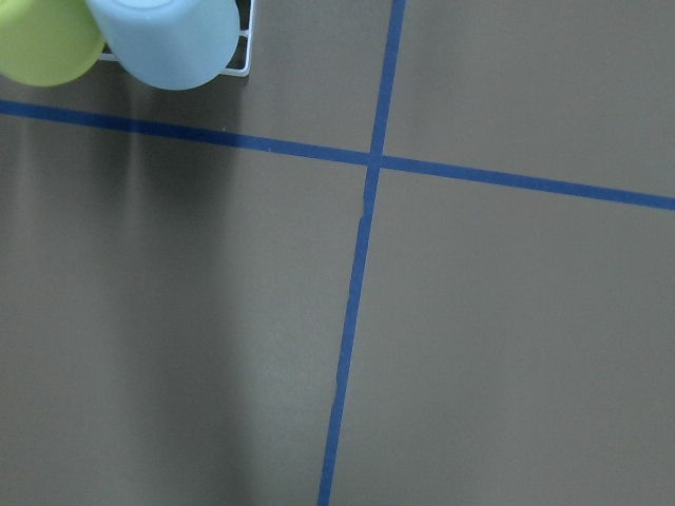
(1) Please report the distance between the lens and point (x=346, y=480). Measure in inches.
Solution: 16.3 inches
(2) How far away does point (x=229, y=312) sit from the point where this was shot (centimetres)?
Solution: 38.7 centimetres
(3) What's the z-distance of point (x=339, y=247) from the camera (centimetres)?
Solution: 38.6 centimetres
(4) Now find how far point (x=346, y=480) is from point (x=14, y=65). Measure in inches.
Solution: 14.8 inches
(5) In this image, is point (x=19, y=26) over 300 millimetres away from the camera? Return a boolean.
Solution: false
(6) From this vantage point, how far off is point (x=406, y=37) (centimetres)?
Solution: 36.7 centimetres
